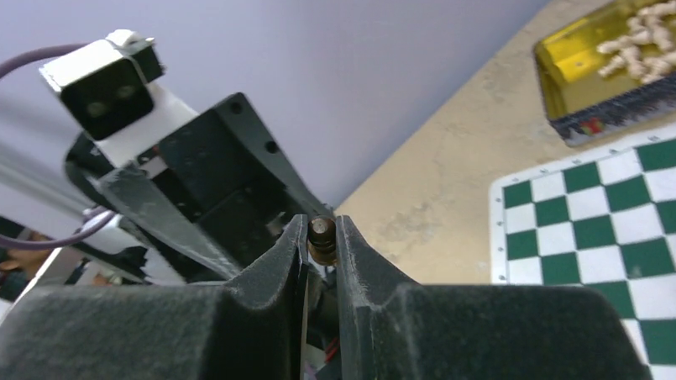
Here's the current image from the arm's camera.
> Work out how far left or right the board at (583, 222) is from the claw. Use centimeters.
28.2 cm to the right
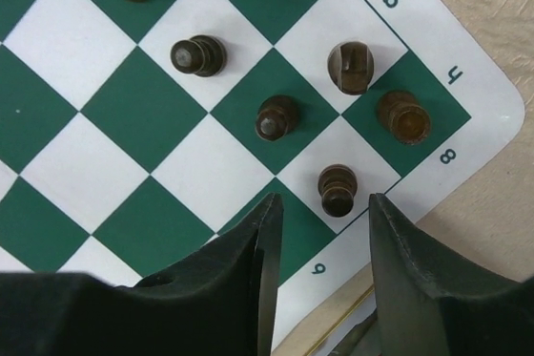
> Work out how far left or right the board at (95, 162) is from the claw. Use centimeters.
9.5 cm to the left
